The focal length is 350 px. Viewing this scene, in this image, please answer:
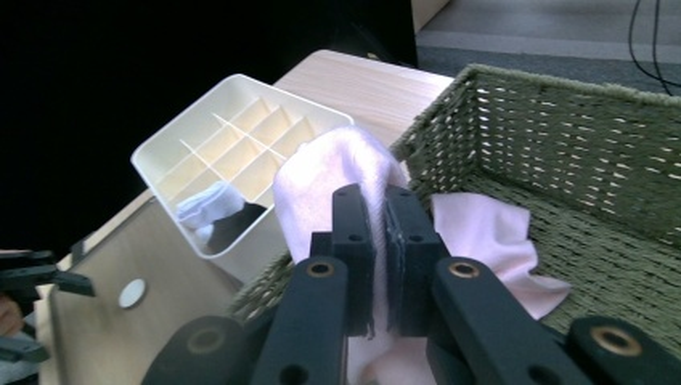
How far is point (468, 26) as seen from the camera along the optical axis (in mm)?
1719

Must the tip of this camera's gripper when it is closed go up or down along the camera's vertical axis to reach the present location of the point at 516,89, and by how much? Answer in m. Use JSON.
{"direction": "up", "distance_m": 0.083}

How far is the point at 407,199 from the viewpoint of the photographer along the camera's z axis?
0.10 metres

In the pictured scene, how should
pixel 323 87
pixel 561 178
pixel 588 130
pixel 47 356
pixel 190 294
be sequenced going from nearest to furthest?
pixel 588 130 < pixel 561 178 < pixel 47 356 < pixel 190 294 < pixel 323 87

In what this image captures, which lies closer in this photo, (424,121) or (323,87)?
(424,121)

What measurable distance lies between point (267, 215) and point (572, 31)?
1642mm

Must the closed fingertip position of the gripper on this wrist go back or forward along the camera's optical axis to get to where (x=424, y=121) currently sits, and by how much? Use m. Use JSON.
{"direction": "forward", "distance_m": 0.145}

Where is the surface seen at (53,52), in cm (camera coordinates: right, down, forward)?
(-83.6, -40.8, 101.2)

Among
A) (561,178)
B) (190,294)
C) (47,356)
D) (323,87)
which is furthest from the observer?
(323,87)

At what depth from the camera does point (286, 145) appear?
0.44 metres

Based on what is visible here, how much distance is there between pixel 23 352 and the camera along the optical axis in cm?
29.1

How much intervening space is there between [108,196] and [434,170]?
4.441 feet

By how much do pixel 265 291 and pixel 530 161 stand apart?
0.785 feet

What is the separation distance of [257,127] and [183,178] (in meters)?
0.12

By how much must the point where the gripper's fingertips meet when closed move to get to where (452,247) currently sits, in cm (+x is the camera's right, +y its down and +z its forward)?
(7.8, 3.7, 15.6)

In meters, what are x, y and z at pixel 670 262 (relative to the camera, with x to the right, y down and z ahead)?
(0.230, 0.049, 0.241)

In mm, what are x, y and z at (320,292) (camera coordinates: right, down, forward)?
(-3, 18, 62)

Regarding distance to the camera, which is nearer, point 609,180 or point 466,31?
point 609,180

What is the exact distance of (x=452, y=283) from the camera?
0.216 feet

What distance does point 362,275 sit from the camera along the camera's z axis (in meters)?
0.08

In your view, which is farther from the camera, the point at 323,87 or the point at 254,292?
the point at 323,87

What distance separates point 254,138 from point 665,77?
136.8 cm

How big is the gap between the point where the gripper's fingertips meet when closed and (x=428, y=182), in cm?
19.6

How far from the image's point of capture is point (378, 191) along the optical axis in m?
0.10

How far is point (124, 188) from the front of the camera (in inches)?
51.27

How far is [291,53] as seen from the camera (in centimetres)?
154.7

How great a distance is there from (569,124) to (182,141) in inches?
18.95
